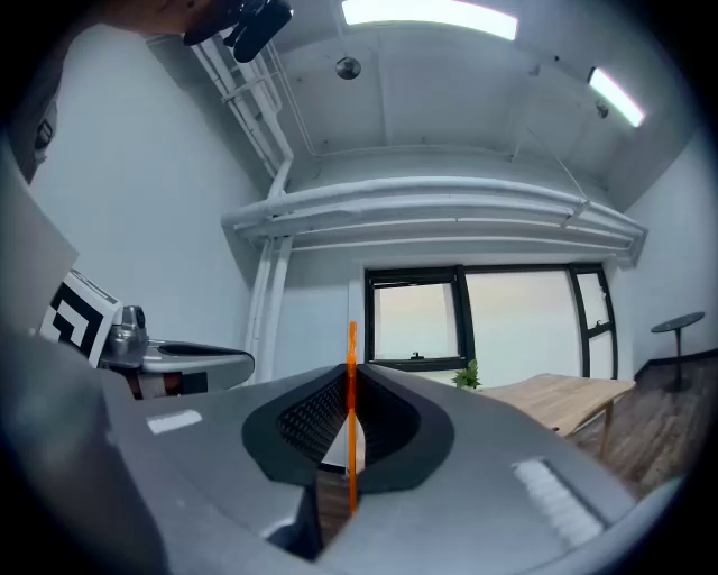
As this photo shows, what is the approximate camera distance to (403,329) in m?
1.458

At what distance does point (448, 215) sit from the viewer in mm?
1092

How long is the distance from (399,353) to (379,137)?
2.319m

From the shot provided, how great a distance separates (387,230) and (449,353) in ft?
3.915

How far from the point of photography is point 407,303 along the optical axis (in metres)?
1.523

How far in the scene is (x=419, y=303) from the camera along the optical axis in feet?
4.938

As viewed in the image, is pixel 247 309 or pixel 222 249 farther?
pixel 247 309

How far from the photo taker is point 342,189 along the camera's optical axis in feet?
3.199

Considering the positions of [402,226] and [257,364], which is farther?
[402,226]

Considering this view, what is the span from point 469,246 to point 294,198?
1404 mm

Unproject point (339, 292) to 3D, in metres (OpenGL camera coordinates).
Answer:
(-0.150, -0.063, -1.346)

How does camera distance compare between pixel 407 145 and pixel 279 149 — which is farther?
pixel 407 145

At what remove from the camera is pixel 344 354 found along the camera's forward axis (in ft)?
3.863

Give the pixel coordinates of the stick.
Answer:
[350,416]

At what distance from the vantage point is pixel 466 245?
1.270 meters

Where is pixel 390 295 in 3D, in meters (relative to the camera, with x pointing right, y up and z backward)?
(0.309, -0.106, -1.576)

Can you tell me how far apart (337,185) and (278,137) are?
896 mm

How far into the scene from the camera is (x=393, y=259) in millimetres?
1422
